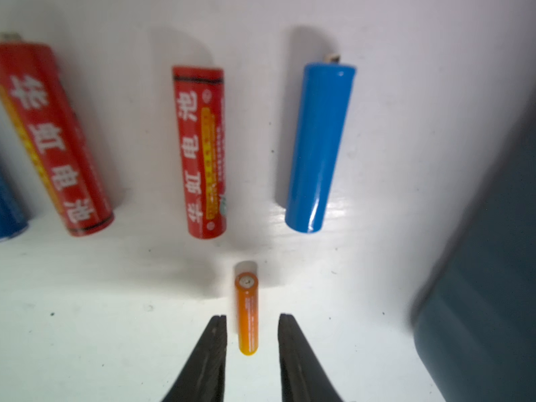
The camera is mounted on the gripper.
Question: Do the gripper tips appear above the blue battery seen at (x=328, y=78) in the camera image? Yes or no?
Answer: no

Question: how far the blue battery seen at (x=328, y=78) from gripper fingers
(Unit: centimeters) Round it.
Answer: 9 centimeters

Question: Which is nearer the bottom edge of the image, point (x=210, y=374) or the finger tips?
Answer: point (x=210, y=374)

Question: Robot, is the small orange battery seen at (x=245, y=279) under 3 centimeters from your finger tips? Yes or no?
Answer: yes

